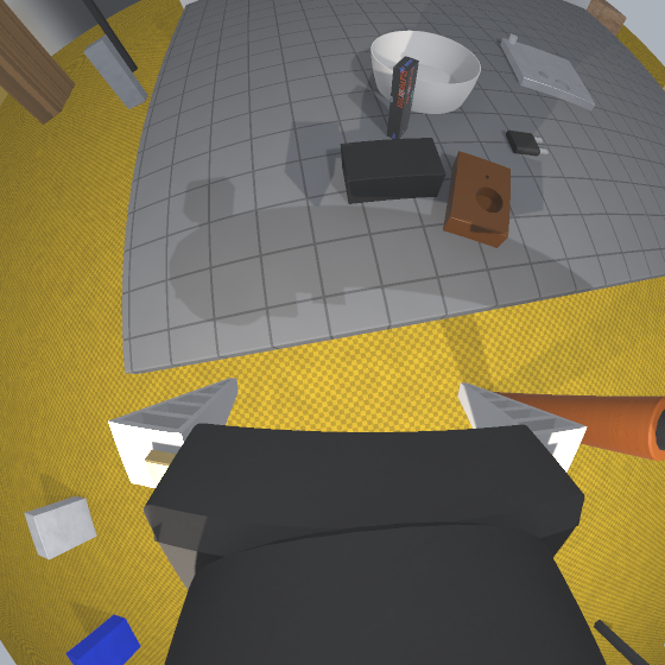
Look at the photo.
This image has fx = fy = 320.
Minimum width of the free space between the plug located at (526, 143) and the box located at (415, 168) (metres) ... 0.13 m
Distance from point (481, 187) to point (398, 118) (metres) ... 0.12 m
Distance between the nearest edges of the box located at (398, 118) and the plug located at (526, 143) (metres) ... 0.14 m
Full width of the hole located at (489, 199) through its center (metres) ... 0.03 m
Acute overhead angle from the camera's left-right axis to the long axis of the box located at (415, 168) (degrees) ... 7°
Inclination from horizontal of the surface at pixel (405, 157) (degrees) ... 0°
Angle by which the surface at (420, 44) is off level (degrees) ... 83°
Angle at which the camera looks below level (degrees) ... 80°
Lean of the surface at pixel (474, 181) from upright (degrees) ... 90°
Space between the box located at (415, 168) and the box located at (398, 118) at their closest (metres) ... 0.04 m
